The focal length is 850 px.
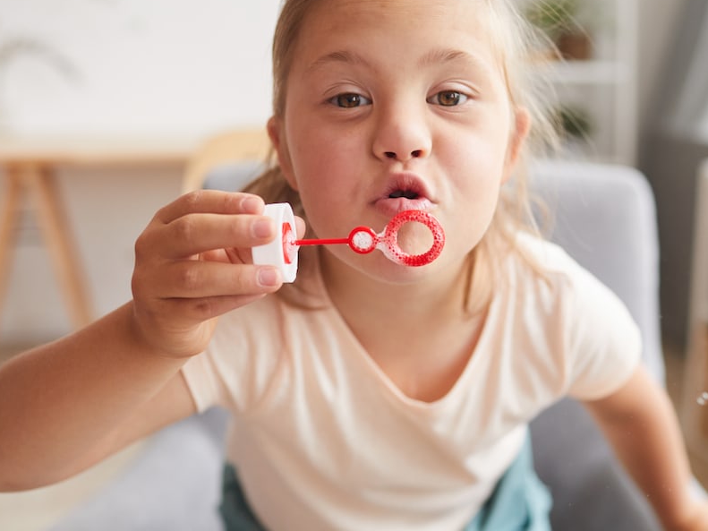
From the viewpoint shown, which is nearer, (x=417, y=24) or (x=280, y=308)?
(x=417, y=24)

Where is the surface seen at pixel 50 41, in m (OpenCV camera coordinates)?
(-0.93, -0.69, 2.64)

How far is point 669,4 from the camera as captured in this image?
2731mm

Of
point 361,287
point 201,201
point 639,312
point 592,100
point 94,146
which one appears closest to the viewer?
point 201,201

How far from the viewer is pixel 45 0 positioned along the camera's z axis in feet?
8.54

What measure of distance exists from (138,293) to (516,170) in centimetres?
26

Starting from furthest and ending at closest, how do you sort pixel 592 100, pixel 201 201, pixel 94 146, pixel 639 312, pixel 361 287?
pixel 592 100, pixel 94 146, pixel 639 312, pixel 361 287, pixel 201 201

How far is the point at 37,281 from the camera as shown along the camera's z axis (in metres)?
2.67

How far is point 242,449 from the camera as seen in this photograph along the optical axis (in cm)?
66

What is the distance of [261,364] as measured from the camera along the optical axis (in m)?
0.57

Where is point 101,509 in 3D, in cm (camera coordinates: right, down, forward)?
(-20, 19, 69)

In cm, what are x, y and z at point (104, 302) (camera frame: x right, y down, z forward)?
(-63, 9, 219)

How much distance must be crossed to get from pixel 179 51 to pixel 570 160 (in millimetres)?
2007

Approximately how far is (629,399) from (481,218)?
27cm

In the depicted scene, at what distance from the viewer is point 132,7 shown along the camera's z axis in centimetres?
259

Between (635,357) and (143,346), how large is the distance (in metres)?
0.36

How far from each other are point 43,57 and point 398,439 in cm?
241

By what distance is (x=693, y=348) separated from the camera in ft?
5.14

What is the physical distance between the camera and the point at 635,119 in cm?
276

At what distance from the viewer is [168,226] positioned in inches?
15.2

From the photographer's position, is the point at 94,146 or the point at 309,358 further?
the point at 94,146

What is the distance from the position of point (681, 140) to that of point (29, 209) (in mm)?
1922
